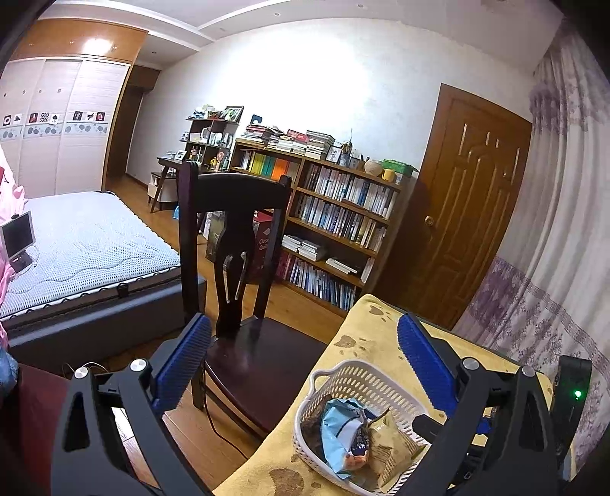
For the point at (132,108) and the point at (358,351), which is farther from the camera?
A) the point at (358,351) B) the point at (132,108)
B) the point at (132,108)
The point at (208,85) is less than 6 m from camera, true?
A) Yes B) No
A) Yes
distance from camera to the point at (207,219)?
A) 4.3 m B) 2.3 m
B) 2.3 m
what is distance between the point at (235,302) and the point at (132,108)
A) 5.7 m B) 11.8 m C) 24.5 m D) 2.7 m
A) 5.7 m
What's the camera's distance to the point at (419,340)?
0.1 m
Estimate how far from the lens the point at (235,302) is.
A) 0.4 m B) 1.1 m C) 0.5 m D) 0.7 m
D) 0.7 m
